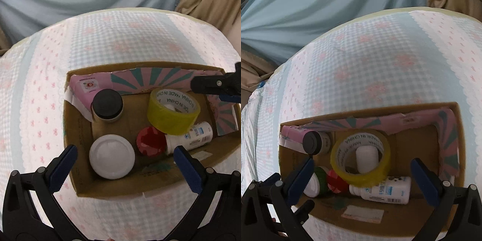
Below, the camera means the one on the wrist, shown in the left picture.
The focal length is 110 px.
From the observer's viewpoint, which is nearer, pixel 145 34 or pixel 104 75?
pixel 104 75

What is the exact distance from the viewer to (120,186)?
0.132 m

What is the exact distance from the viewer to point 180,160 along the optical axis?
0.088m

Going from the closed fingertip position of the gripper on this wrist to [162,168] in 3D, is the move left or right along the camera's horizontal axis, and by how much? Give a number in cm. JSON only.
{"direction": "right", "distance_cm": 5.9}

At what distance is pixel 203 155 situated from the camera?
0.146 metres

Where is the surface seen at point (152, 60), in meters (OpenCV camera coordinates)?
(0.084, -0.159, 0.263)

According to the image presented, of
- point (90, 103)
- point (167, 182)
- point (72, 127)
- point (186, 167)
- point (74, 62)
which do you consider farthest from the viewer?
point (74, 62)

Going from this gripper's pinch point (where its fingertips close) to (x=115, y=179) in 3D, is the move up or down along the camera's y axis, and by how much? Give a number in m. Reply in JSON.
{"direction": "down", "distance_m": 0.061}

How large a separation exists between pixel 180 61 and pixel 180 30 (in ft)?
0.727

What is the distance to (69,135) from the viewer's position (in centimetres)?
13.6

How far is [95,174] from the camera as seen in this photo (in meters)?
0.170

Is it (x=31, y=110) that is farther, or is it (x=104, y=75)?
(x=31, y=110)

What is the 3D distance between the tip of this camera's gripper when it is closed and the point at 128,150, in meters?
0.030

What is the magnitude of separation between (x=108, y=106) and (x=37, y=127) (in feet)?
0.610

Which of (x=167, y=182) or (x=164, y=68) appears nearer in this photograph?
(x=167, y=182)

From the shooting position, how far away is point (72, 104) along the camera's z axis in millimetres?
150

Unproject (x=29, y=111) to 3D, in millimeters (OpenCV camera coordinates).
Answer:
(-240, -19, 227)

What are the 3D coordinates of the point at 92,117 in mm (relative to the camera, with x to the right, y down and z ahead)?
(-54, -6, 219)

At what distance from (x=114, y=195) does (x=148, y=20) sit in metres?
0.553

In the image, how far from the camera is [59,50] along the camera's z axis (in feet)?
0.924

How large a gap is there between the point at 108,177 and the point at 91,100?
5.48 inches

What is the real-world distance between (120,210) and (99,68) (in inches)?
10.21

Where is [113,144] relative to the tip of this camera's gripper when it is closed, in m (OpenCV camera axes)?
(-0.016, 0.006, 0.028)

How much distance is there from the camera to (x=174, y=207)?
0.561 ft

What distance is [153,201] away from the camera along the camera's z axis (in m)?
0.179

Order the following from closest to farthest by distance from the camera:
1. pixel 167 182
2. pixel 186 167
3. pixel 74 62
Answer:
1. pixel 186 167
2. pixel 167 182
3. pixel 74 62

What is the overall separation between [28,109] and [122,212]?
1.069 ft
